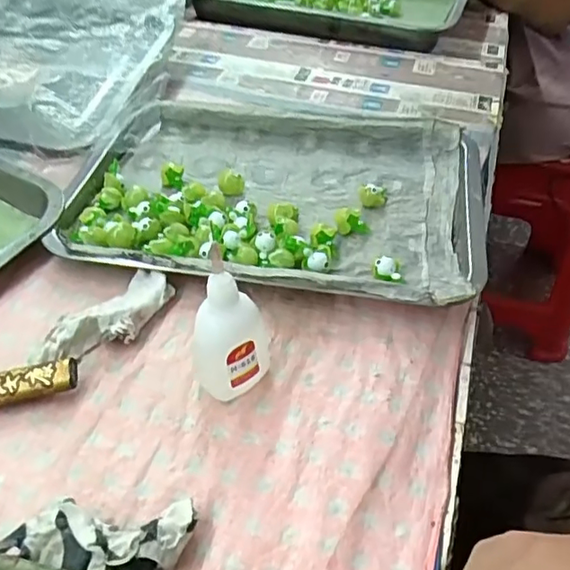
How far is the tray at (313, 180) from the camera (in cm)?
45.7
